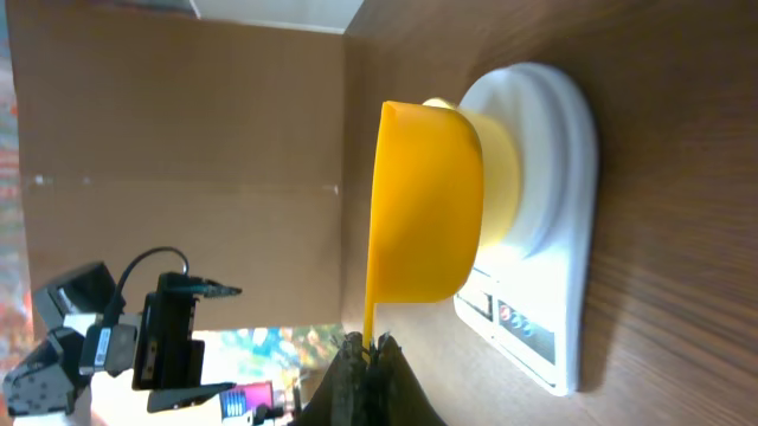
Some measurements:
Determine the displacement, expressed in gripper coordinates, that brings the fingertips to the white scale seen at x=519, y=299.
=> right by 103 mm, then down by 102 mm, then forward by 156 mm
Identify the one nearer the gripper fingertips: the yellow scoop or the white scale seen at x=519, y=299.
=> closer: the yellow scoop
